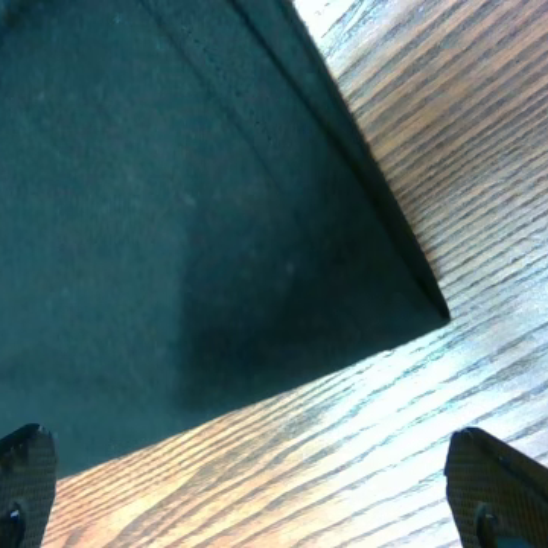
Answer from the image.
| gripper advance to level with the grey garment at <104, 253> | 2.9 inches |
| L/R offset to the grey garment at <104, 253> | 1.8 inches to the left |
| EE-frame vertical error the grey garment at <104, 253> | 0.4 inches up |
